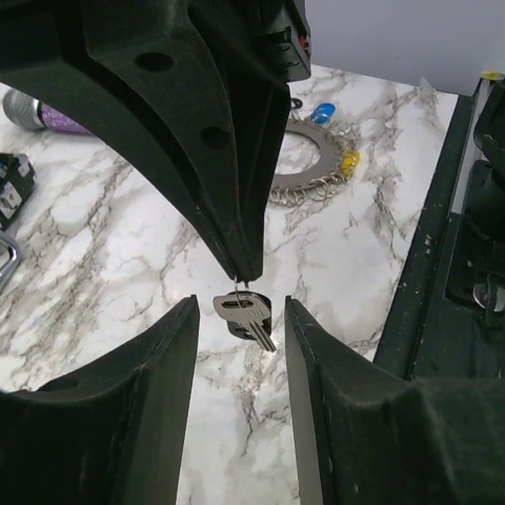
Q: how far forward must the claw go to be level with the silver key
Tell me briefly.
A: Roughly 0.017 metres ahead of the tips.
